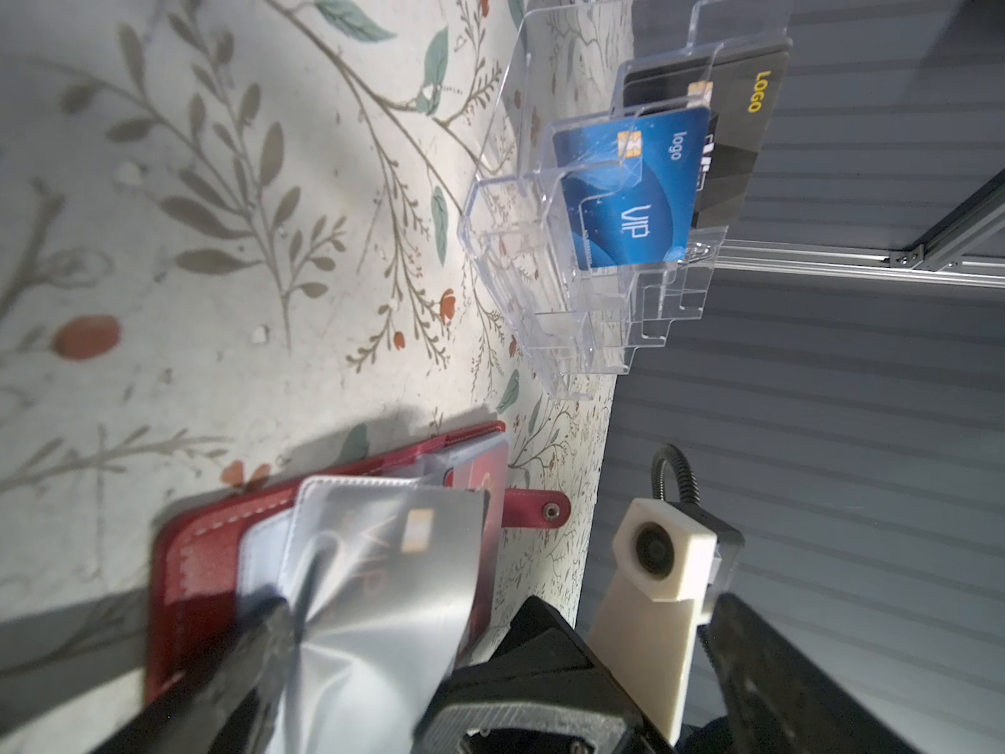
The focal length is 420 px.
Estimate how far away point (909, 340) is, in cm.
68.3
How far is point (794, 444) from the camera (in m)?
0.71
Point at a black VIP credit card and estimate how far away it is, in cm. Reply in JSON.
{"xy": [747, 71], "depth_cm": 14.7}
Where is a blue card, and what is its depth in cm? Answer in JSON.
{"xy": [630, 205], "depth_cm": 18.6}
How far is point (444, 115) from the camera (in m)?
0.13
